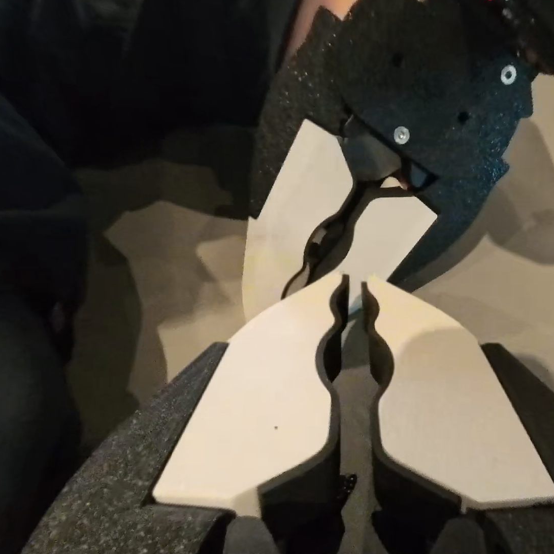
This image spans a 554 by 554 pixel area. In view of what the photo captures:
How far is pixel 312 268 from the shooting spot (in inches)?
6.96

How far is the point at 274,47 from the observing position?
0.630 ft

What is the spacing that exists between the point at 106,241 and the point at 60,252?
8.3 centimetres

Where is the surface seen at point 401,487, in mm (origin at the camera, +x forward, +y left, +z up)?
(63, -21, -35)

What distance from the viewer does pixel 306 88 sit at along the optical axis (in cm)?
15.0

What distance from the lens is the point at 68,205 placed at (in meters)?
0.218

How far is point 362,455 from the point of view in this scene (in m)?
0.150

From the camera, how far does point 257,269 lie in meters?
0.170

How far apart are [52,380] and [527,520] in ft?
0.493

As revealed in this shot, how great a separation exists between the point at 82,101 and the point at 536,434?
0.289m

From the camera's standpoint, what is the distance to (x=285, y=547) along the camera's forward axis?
0.140 meters

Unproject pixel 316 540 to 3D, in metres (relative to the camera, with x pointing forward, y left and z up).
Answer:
(0.138, -0.015, -0.095)

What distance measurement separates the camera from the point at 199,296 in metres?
0.222

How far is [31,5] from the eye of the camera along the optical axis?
0.253 meters

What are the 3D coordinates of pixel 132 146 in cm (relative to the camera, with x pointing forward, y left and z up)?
(31.7, 9.3, 8.7)
